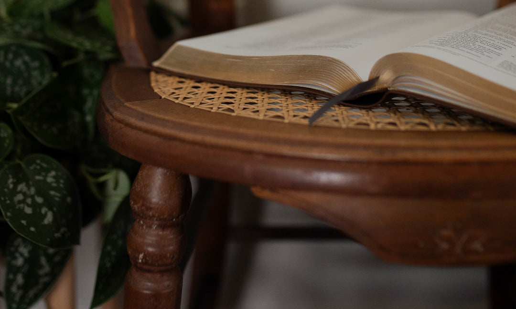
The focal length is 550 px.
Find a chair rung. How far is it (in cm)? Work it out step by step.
Location: (284, 233)
Edge pixels: (229, 232), (352, 239)
Size in the image = sqrt((352 - 229)^2 + (239 - 232)^2) = 123 px
Physical size ≈ 14.3 cm
Distance = focal length * physical size / size in the image = 550 * 14.3 / 123 = 63.9 cm
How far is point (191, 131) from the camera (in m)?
0.307
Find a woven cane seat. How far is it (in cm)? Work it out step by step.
Location: (310, 103)
Edge pixels: (153, 87), (503, 128)
Size in the image = sqrt((503 - 153)^2 + (128 - 87)^2) = 352 px
Physical size ≈ 21.8 cm
Distance = focal length * physical size / size in the image = 550 * 21.8 / 352 = 34.1 cm
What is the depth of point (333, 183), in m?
0.290
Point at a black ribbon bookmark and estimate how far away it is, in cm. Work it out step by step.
Location: (343, 97)
Edge pixels: (308, 120), (377, 77)
Size in the image = sqrt((377 - 308)^2 + (120 - 77)^2) = 81 px
Physical size ≈ 4.9 cm
Distance = focal length * physical size / size in the image = 550 * 4.9 / 81 = 33.3 cm
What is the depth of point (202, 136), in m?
0.303
